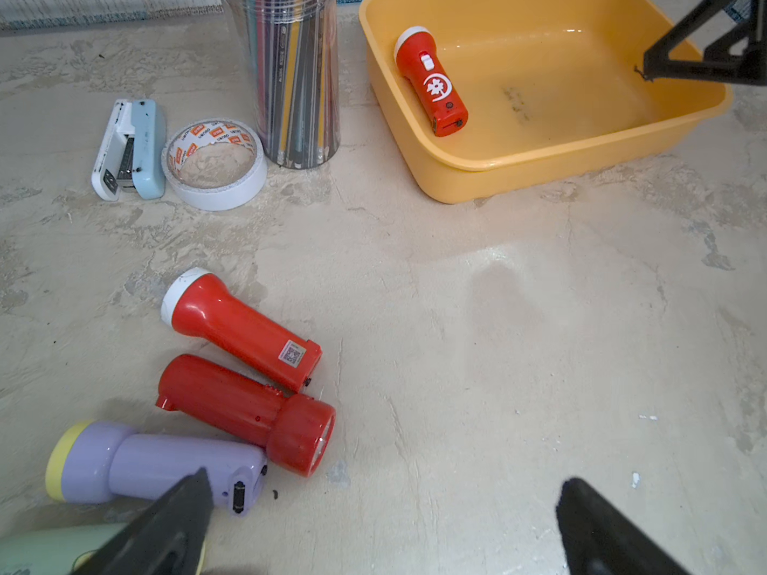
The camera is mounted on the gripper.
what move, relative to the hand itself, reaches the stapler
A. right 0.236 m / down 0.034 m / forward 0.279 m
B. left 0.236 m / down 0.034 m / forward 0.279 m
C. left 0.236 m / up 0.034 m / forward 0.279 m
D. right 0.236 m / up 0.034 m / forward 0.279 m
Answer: C. left 0.236 m / up 0.034 m / forward 0.279 m
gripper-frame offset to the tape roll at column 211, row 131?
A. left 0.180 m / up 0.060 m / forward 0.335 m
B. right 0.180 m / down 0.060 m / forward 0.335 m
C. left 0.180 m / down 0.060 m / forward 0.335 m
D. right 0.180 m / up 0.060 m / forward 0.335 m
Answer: A. left 0.180 m / up 0.060 m / forward 0.335 m
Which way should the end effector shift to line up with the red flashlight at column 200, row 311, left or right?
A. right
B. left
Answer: B. left
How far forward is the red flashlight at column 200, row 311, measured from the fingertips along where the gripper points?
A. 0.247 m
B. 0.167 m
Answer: B. 0.167 m
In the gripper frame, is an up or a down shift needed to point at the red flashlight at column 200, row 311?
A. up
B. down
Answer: B. down
